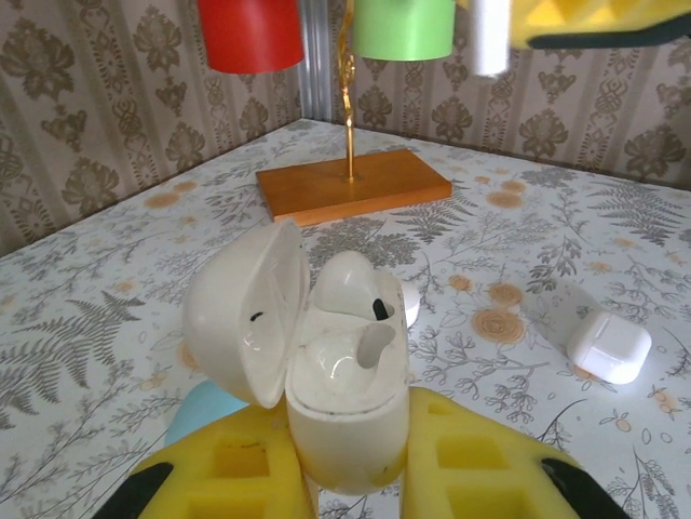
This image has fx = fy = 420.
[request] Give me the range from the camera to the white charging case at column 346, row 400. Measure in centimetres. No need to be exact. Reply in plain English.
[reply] In camera coordinates, the white charging case at column 346, row 400 has a depth of 6 centimetres.
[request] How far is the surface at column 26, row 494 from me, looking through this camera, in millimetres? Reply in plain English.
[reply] Measured from the camera, the surface at column 26, row 494 is 229 millimetres away.
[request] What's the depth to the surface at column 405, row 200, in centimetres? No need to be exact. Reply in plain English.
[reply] The estimated depth of the surface at column 405, row 200 from the camera is 48 centimetres.
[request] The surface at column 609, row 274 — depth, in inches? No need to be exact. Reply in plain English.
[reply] The surface at column 609, row 274 appears at a camera distance of 15 inches.
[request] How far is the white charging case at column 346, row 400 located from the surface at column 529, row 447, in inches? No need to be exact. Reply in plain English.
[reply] As the crow flies, the white charging case at column 346, row 400 to the surface at column 529, row 447 is 1 inch.
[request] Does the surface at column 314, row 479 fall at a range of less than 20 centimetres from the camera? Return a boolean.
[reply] True
